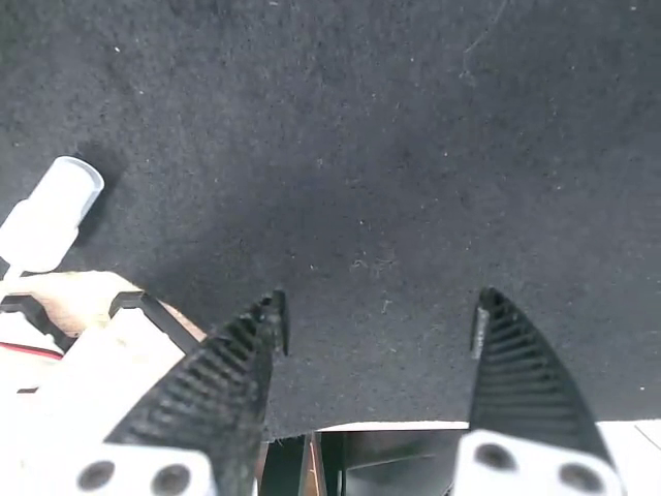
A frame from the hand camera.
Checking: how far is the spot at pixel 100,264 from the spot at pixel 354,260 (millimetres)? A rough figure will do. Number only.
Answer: 101
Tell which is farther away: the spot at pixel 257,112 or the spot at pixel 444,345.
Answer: spot at pixel 444,345
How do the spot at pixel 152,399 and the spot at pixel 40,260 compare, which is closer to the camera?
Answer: spot at pixel 152,399
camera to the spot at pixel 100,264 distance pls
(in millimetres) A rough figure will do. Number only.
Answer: 188
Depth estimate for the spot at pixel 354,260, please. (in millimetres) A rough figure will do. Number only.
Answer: 180
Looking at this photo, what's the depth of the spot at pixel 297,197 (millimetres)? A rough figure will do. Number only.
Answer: 169
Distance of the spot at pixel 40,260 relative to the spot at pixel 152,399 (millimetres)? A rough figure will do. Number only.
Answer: 108
